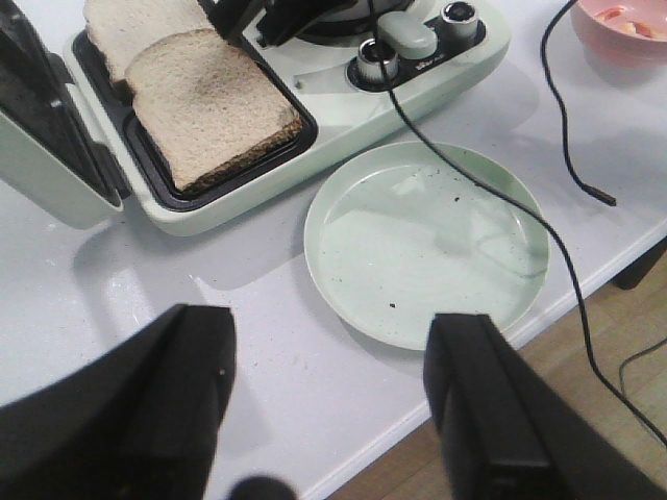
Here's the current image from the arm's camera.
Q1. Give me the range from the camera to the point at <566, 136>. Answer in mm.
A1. That's 456 mm.

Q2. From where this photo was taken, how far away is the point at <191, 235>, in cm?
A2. 43.1 cm, roughly.

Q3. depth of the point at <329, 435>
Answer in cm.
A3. Around 34.5 cm.

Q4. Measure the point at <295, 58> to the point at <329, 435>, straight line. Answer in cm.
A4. It's about 30.8 cm.

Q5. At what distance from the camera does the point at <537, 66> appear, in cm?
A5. It's roughly 50.7 cm from the lens.

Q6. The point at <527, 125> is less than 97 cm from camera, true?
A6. yes

